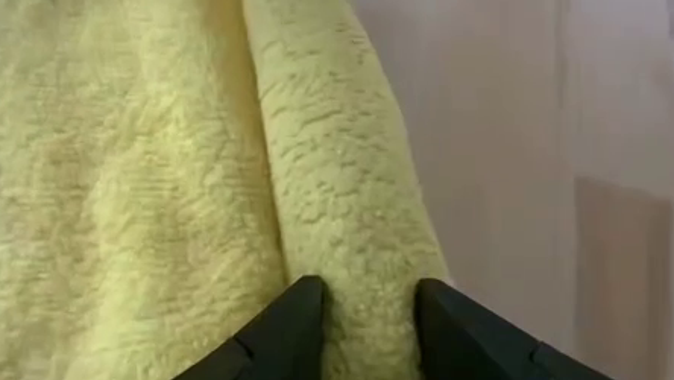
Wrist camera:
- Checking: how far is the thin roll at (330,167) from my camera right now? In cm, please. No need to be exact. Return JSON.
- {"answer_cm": 11}
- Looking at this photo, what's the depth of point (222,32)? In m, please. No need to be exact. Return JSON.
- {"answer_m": 0.13}
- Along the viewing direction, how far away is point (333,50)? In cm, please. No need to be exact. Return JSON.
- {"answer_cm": 12}
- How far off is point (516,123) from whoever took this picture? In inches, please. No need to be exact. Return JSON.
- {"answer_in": 6}
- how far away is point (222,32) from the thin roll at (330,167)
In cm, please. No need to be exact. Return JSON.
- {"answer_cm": 5}
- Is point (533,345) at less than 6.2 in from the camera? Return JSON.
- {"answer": true}
